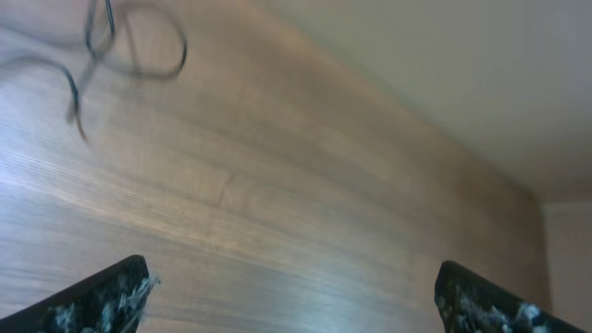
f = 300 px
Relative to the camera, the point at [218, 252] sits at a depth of 37.3 cm.
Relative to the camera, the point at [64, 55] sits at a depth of 33.1 cm.
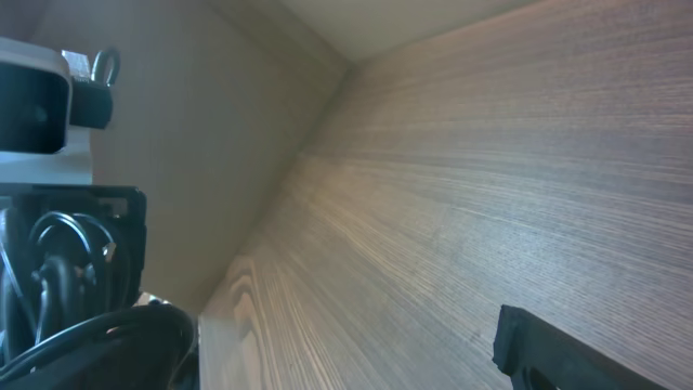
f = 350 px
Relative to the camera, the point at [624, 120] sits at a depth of 27.0 cm.
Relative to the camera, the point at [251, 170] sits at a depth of 90.0 cm.
